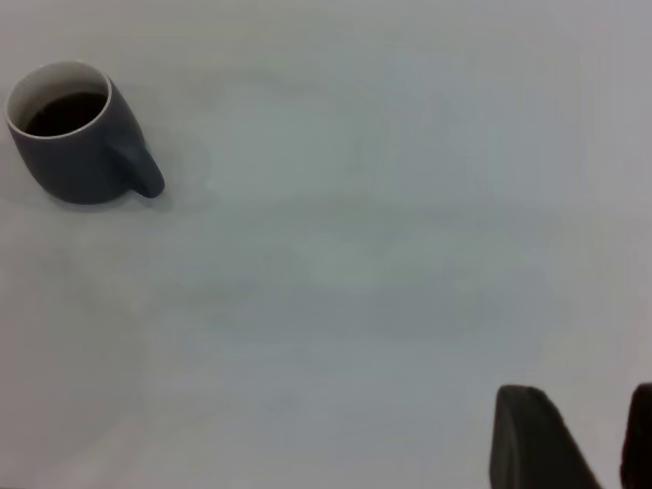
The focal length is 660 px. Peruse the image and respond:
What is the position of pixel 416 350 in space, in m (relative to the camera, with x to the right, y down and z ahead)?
(0.069, 0.080, 0.502)

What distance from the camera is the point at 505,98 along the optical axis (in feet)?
2.06

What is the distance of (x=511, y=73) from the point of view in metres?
0.65

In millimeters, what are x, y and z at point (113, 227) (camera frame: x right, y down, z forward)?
(-176, -14, 551)

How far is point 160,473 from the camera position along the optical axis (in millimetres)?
454

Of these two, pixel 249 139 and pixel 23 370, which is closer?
pixel 23 370

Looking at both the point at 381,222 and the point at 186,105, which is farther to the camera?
the point at 186,105

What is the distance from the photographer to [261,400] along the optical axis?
1.577ft

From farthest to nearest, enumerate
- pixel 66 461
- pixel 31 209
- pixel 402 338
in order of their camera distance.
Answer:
pixel 31 209 > pixel 402 338 > pixel 66 461

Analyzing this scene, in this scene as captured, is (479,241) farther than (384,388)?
Yes

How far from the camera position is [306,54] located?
0.65m

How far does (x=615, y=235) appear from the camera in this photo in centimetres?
55.6

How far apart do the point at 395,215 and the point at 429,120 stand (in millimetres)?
110

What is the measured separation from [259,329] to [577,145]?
0.33 meters

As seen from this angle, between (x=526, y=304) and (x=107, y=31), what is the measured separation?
1.563ft

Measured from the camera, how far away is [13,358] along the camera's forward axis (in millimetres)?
493

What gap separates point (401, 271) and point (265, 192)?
0.14 m

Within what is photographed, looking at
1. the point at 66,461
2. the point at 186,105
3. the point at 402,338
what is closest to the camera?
the point at 66,461

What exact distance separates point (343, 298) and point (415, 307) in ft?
0.19

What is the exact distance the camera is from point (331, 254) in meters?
0.54

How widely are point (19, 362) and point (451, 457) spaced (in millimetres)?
321

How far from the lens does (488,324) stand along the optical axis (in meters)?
0.51

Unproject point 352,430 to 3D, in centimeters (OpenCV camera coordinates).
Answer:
(1.9, 13.3, 47.1)
